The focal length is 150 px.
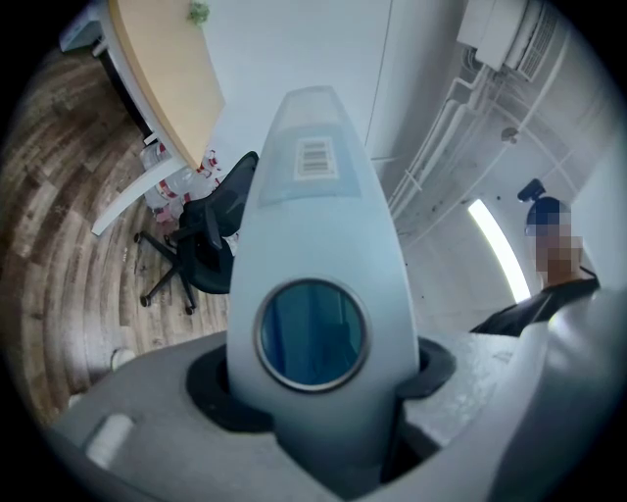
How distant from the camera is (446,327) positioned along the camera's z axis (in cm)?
321.2

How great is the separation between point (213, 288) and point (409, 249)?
4.94 m

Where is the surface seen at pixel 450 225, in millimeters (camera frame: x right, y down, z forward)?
(3062, -580, 2726)

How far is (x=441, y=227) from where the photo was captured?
9.780ft

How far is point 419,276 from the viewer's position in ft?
13.26

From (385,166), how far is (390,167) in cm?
14.7

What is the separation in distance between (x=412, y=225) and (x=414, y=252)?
0.86 m

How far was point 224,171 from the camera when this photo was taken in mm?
1431

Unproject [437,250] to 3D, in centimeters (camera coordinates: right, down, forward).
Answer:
(312.1, 1.3, 324.8)

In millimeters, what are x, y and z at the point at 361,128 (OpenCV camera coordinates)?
(555, -1560, 1550)

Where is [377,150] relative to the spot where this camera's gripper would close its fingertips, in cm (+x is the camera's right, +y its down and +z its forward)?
(92.1, -160.2, 184.3)

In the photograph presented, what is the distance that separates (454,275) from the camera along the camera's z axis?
2865 mm

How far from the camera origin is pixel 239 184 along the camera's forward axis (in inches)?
40.69

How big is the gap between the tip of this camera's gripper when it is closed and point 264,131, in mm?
1792

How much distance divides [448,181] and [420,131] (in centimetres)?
116.4

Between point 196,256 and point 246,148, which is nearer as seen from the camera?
point 196,256

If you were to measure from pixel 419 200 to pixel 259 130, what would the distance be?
137.93 inches

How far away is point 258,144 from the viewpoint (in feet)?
4.38

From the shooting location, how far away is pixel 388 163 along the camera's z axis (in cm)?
227.6

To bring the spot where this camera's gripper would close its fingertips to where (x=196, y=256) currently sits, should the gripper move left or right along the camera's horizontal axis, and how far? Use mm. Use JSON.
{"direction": "left", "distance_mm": 775}

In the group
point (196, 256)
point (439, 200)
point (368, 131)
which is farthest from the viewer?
point (439, 200)

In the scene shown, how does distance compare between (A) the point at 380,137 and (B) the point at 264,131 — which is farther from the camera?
(A) the point at 380,137

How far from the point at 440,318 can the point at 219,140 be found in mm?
6011

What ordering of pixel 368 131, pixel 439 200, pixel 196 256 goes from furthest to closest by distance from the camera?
pixel 439 200, pixel 368 131, pixel 196 256

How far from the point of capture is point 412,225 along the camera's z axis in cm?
372.5
